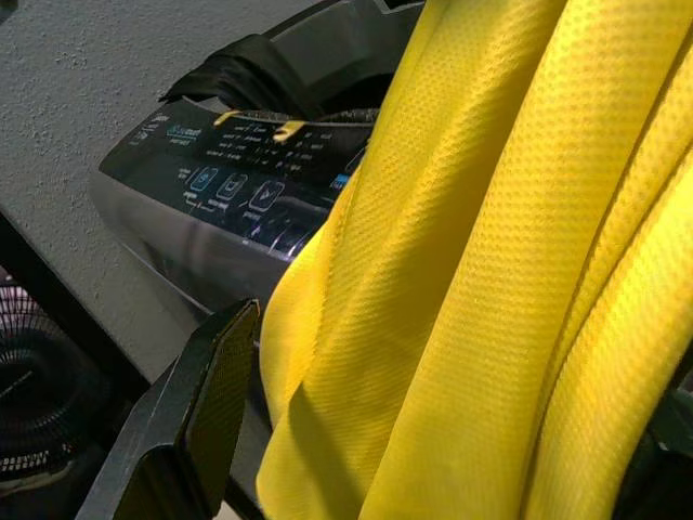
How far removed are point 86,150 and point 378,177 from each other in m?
0.513

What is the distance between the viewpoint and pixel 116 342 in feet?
1.880

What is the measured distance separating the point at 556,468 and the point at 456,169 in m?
0.054

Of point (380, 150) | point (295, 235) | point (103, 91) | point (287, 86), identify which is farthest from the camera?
point (103, 91)

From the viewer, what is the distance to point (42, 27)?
0.449 meters

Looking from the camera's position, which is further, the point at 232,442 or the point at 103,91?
the point at 103,91

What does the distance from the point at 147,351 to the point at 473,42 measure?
62.4 cm

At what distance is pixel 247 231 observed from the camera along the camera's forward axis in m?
0.209

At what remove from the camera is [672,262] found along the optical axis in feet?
0.201

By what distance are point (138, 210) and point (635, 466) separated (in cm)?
32.2

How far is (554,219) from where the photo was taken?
67mm

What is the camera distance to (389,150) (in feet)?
0.310

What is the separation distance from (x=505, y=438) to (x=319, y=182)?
141 millimetres

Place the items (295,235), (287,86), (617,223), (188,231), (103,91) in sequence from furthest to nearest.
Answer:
(103,91) > (287,86) > (188,231) > (295,235) > (617,223)

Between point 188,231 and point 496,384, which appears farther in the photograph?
point 188,231

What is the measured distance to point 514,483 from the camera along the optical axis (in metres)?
0.078

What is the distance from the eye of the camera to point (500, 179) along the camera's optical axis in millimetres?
71

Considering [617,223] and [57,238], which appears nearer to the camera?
[617,223]

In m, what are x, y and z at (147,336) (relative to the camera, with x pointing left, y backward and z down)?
(0.268, -0.598, 0.112)

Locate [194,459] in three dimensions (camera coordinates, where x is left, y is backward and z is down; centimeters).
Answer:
(2.4, -7.0, 3.3)

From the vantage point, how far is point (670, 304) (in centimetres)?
6.1

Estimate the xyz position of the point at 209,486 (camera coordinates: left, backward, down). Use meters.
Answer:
(0.023, -0.074, 0.039)

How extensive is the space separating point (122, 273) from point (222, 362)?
53.8 cm
